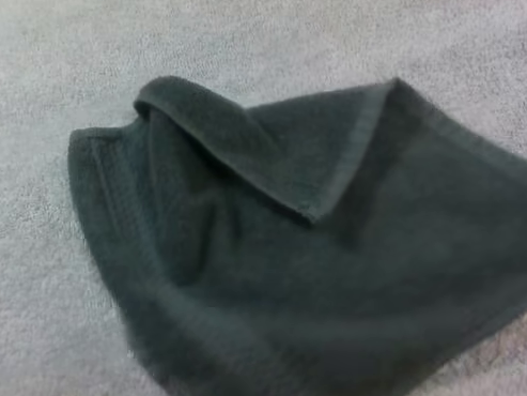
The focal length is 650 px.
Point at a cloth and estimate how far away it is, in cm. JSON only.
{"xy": [301, 253], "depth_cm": 30.0}
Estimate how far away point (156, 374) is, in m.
0.301
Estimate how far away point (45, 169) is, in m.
0.328
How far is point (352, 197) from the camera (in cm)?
30.6
